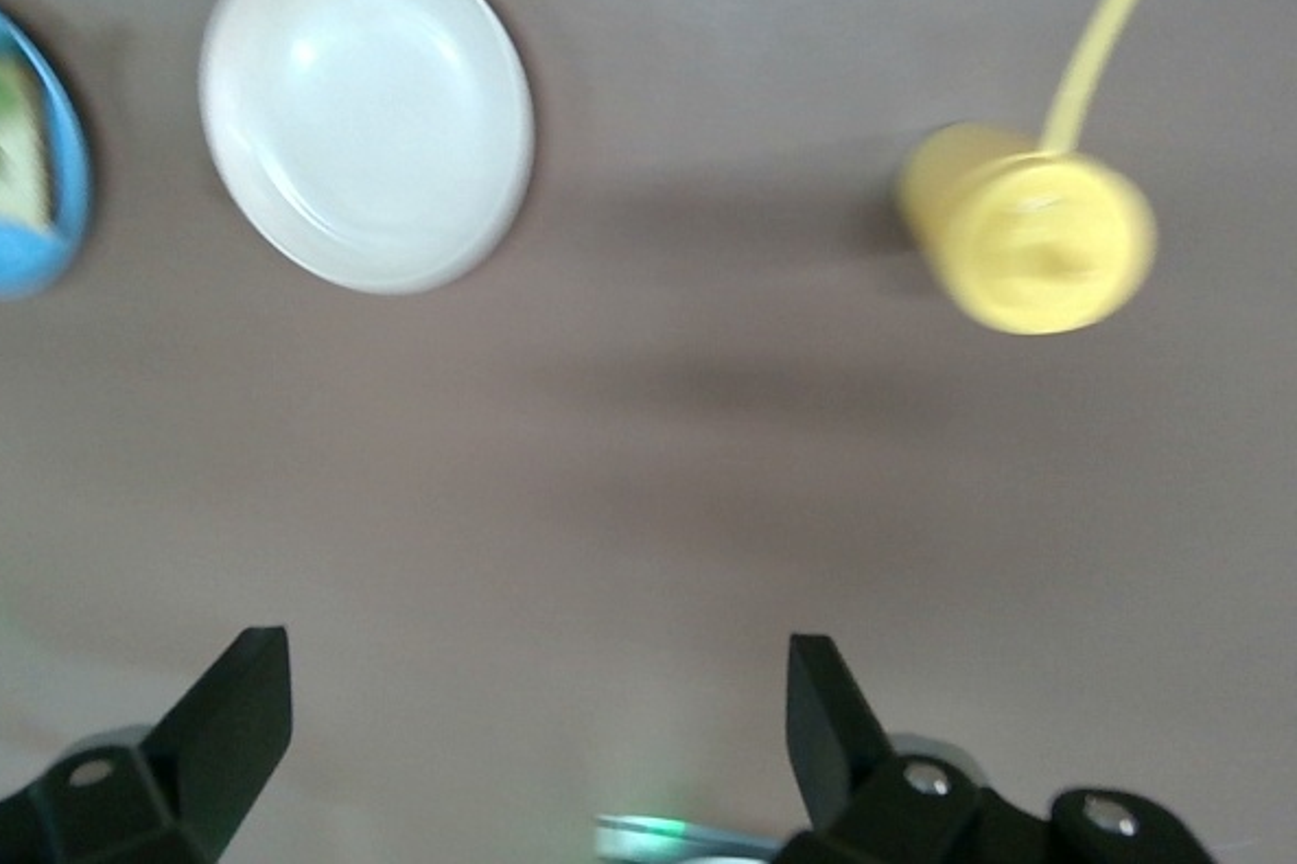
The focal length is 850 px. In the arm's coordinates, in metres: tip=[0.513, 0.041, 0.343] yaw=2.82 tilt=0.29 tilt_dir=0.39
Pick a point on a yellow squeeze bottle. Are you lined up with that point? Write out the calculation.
Yellow squeeze bottle: at (1037, 239)
Spot straight below the gripper: (710, 266)
Offset right in the picture ~ 0.125 m
Offset up in the picture ~ 0.051 m
Picture right, in the arm's axes = (cos(yaw), sin(yaw)) = (cos(2.82), sin(2.82)) = (-0.949, 0.316)
Picture up, in the arm's axes = (-sin(yaw), cos(yaw)) = (-0.316, -0.949)
Move = offset right * picture right + offset up * picture up = 0.125 * (-0.949, 0.316) + 0.051 * (-0.316, -0.949) = (-0.135, -0.009) m
New position = tip + move = (0.513, 0.041) + (-0.135, -0.009) = (0.378, 0.032) m
Length of the move = sqrt((-0.135)**2 + (-0.009)**2) = 0.135 m
Lined up (within 0.02 m)? 0.135 >= 0.02, so no
